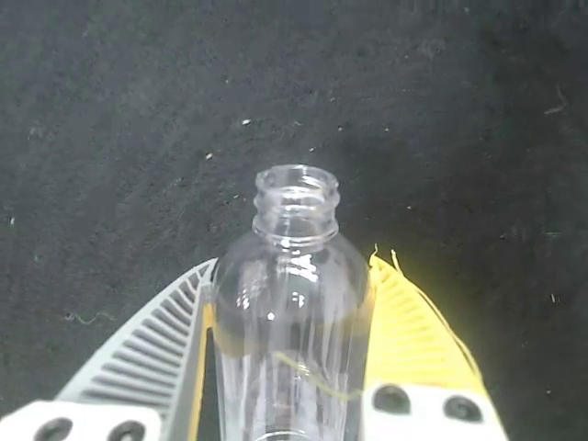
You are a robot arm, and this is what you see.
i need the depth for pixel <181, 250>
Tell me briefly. 14.7 centimeters or so.
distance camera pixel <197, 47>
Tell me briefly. About 12.4 centimeters from the camera.
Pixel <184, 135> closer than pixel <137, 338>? no
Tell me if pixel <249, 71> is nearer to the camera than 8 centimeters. no
